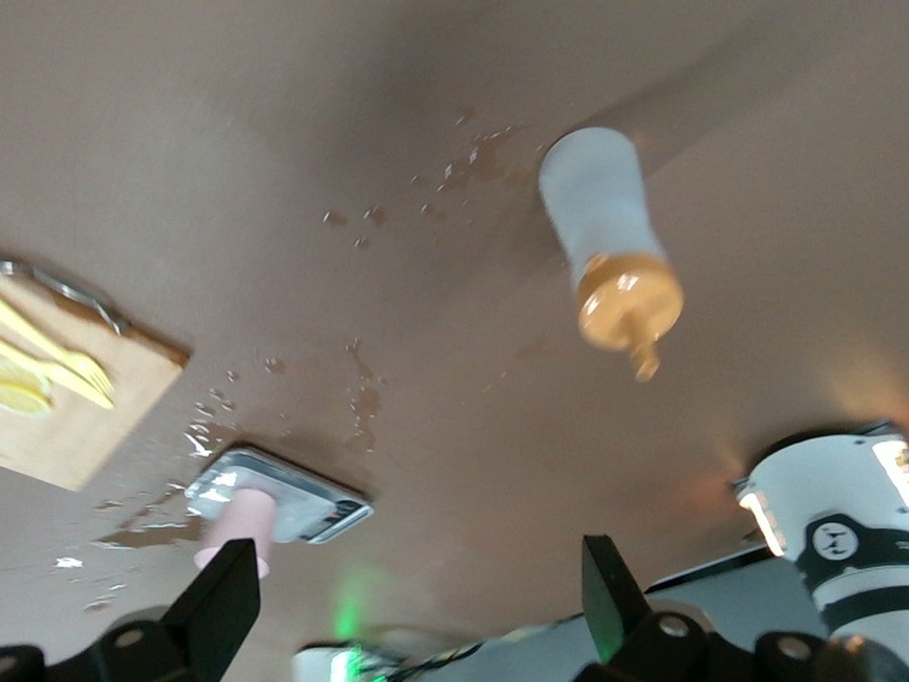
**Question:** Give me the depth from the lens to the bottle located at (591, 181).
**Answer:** Approximately 33.9 cm.

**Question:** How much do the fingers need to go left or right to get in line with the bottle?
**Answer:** Right 9.5 cm.

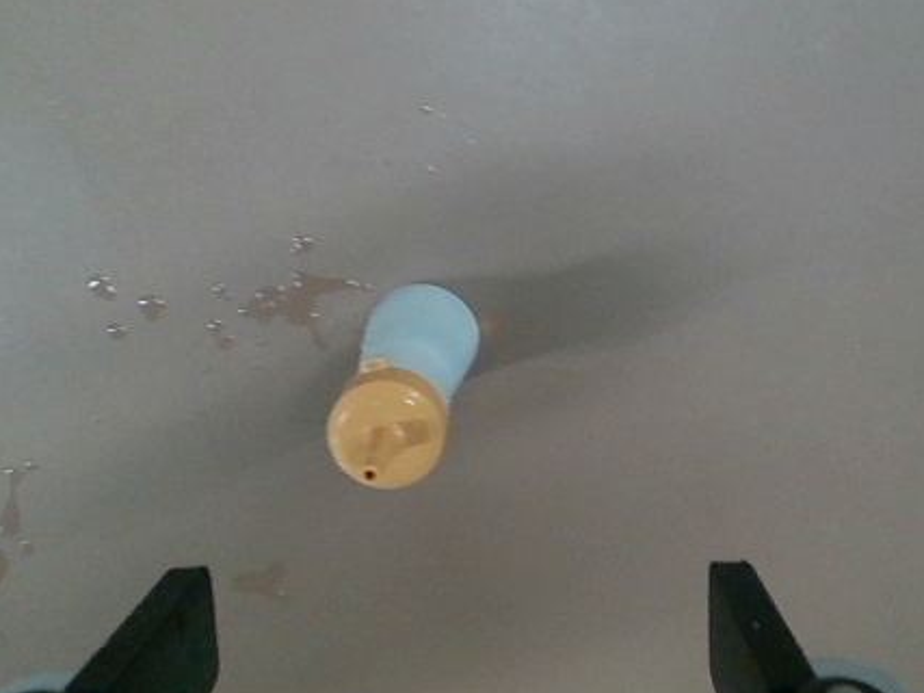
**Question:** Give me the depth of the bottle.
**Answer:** Approximately 38.0 cm.

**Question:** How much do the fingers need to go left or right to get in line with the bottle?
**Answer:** Left 4.7 cm.

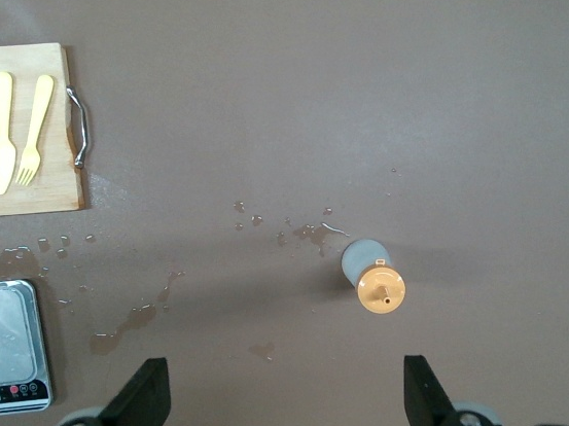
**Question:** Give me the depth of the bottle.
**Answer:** Approximately 44.0 cm.

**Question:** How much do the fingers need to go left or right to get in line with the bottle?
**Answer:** Right 8.5 cm.

